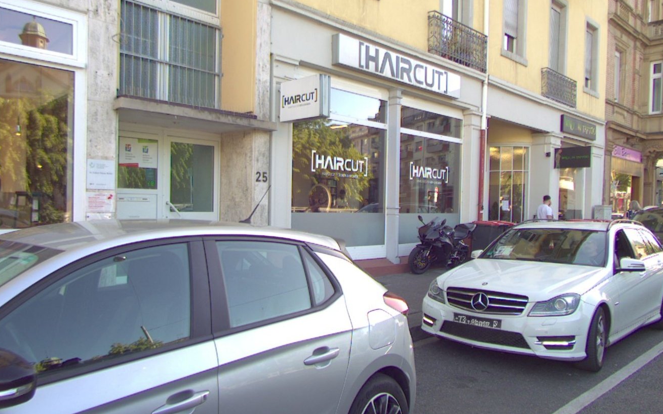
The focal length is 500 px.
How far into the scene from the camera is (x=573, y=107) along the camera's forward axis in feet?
54.5

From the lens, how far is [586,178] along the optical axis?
18.7 m

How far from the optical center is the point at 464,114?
12.5 metres

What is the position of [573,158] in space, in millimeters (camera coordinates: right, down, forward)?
(7160, -1402, 15867)

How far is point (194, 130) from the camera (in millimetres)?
7825

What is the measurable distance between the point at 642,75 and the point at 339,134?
1399 centimetres

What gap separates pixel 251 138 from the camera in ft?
25.3

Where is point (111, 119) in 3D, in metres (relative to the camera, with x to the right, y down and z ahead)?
(-2.71, -1.04, 5.95)

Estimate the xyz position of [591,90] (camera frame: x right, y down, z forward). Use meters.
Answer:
(8.68, -3.78, 17.97)

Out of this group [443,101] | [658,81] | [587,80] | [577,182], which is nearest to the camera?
[443,101]

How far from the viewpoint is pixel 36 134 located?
7432 mm

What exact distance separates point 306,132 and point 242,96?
788 centimetres

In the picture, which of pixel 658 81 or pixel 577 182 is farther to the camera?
pixel 658 81

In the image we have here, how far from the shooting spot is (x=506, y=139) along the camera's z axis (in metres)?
16.0

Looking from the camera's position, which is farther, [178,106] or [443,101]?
[443,101]

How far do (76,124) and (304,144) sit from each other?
10020 mm

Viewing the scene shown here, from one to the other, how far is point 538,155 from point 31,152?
14034 mm

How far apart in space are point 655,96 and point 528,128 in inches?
408

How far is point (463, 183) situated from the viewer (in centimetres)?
1254

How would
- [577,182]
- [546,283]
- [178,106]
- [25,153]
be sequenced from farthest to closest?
1. [577,182]
2. [25,153]
3. [178,106]
4. [546,283]

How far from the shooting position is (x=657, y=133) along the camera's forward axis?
73.2 ft

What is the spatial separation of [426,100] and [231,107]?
5012mm

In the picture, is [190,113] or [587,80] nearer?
[190,113]
